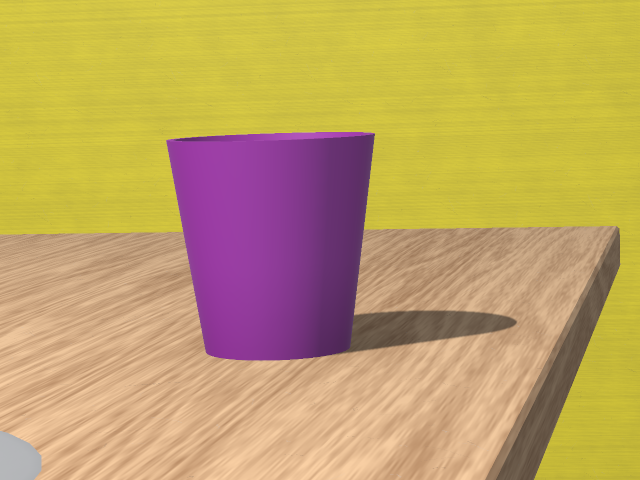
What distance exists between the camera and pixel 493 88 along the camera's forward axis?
3228 millimetres

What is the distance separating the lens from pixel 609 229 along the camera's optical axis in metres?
1.25

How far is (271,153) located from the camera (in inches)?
27.73

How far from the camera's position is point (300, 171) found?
2.323ft

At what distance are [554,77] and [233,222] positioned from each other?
2.56 meters

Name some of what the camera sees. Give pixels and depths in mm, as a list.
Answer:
- cup (274, 238): 712 mm

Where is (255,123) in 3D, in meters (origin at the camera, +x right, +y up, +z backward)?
(-0.117, 0.212, -3.276)

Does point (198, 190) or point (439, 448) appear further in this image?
point (198, 190)

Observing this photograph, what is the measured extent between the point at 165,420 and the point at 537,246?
579 millimetres

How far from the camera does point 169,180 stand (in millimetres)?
3301

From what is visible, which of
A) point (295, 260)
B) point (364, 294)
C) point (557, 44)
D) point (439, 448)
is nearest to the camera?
point (439, 448)

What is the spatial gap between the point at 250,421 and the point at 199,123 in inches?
106.62

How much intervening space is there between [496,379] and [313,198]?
0.353ft

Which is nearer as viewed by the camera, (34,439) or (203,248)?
(34,439)

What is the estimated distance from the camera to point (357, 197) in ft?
2.40

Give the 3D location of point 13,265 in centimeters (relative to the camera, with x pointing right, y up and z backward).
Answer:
(-19.3, -1.6, -113.6)

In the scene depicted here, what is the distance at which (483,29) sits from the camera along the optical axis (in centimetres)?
322.0

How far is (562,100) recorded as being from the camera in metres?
3.22
